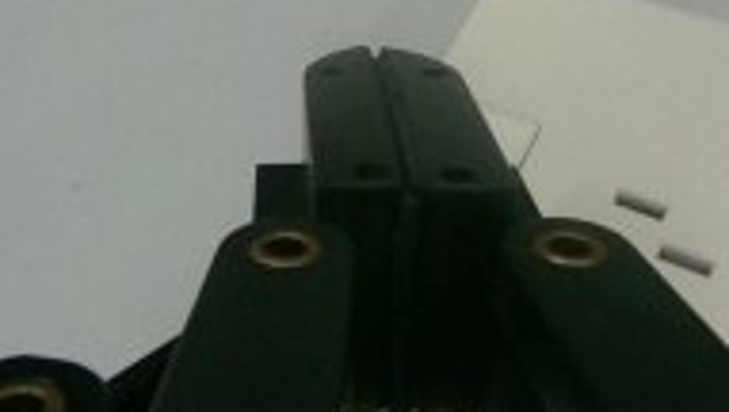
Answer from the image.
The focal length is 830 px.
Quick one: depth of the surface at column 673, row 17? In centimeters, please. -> About 15.6 cm
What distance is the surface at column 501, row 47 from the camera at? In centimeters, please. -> About 15.9 cm
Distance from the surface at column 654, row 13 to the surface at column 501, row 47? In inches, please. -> About 1.1 in
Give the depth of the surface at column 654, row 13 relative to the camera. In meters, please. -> About 0.157 m
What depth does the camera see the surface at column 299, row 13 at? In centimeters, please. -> About 20.3 cm
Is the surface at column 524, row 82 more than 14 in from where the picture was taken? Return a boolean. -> False
